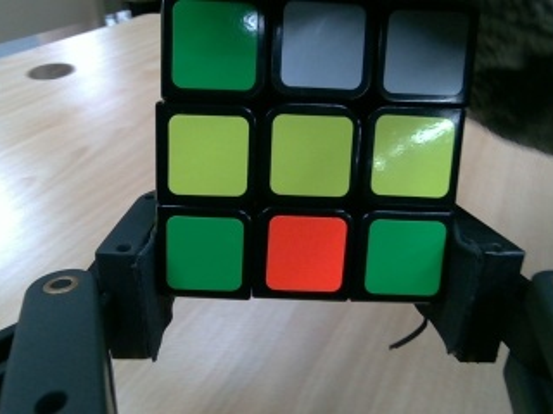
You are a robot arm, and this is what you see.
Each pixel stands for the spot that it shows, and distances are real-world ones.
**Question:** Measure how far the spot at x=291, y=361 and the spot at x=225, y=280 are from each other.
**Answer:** approx. 10.7 cm

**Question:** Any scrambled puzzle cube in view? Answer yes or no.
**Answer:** yes

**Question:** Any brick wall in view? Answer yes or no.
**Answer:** no

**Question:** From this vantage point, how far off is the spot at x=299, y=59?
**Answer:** approx. 7.3 cm

